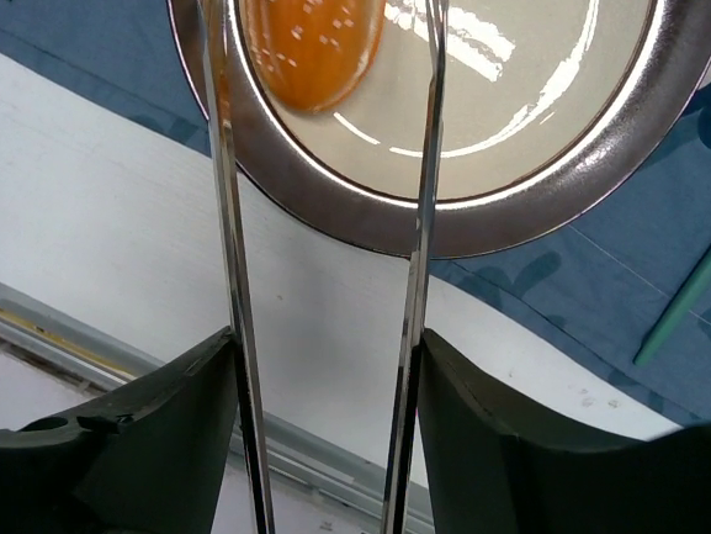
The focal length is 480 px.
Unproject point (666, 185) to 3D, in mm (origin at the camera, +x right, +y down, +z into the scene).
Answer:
(153, -40, 240)

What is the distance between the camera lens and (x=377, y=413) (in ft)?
0.932

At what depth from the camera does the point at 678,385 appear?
0.274 meters

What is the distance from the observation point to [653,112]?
208 mm

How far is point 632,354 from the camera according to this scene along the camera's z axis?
0.268 metres

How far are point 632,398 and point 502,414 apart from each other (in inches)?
9.66

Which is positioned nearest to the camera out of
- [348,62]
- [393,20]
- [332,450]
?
[348,62]

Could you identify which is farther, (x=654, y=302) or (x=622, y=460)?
(x=654, y=302)

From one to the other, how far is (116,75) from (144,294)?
0.111m

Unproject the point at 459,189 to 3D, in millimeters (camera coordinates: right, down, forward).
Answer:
(49, -37, 231)

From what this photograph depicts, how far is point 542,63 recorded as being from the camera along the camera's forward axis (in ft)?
0.713

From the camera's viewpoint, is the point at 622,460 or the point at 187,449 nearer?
the point at 622,460

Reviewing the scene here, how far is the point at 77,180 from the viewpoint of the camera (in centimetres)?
24.7

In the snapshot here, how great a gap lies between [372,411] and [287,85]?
18.5 centimetres

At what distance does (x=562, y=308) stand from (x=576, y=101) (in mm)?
105

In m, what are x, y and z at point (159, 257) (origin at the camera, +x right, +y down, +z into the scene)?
(-0.106, -0.005, 0.258)

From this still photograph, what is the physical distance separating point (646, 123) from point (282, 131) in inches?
6.22

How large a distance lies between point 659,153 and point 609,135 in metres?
0.041

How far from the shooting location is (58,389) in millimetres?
278

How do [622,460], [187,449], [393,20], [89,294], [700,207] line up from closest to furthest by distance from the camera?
[622,460] → [187,449] → [393,20] → [700,207] → [89,294]

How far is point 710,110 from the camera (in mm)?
230

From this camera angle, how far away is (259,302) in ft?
0.868

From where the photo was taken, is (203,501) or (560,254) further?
(560,254)
